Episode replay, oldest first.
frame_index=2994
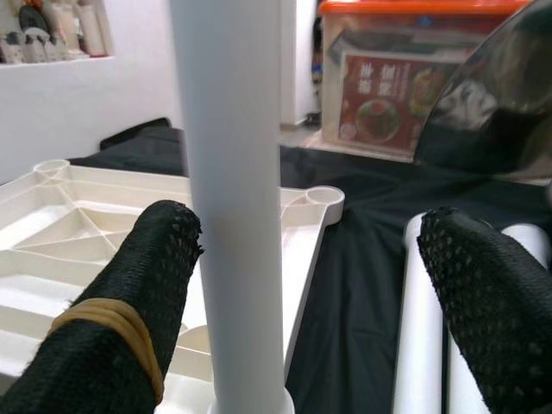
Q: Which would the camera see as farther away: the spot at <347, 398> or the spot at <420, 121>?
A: spot at <420, 121>
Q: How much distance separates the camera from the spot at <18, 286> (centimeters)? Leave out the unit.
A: 36.0
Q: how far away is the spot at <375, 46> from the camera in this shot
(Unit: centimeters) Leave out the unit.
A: 62.7
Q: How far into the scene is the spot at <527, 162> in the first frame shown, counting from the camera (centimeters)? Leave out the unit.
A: 58.8
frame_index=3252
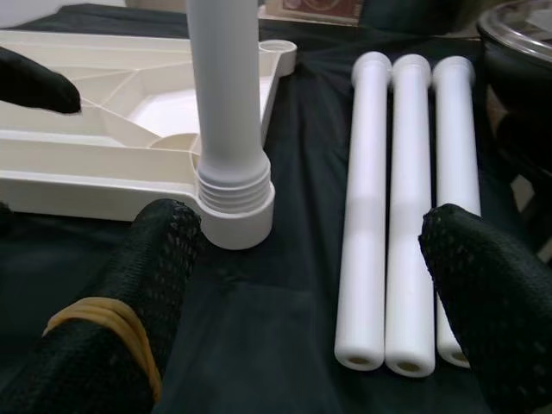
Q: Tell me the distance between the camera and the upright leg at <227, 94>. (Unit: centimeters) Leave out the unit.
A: 19.8
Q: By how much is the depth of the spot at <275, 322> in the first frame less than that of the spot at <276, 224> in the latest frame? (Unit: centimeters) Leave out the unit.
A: 14.5
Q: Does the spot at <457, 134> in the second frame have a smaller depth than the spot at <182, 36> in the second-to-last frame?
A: No.
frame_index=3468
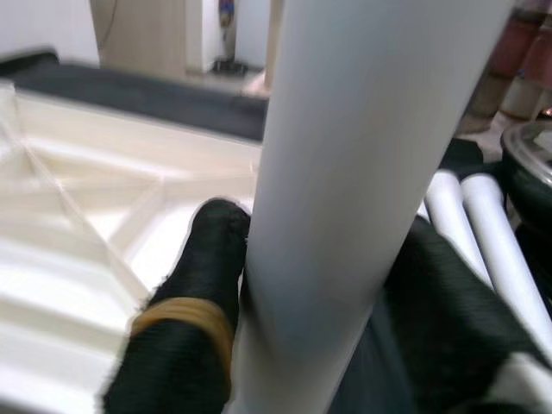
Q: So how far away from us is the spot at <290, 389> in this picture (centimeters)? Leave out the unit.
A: 9.0
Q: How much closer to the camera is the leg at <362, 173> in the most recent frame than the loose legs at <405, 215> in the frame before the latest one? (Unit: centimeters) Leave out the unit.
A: 19.6
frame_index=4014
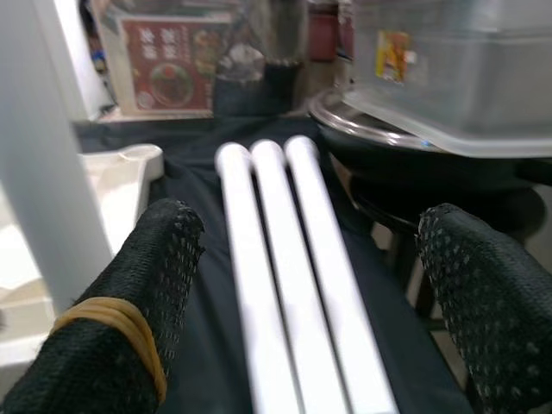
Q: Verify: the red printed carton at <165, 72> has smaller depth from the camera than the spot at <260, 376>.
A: No.
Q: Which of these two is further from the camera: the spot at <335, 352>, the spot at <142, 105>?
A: spot at <142, 105>
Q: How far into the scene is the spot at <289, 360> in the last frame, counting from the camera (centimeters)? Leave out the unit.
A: 24.2
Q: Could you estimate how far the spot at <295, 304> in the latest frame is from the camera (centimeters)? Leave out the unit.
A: 28.2
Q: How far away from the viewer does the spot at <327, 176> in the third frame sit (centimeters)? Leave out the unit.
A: 5.9
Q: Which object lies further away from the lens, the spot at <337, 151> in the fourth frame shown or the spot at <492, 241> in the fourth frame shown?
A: spot at <337, 151> in the fourth frame shown
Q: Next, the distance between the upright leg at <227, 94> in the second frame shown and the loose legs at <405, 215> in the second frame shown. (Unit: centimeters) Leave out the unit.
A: 15.2
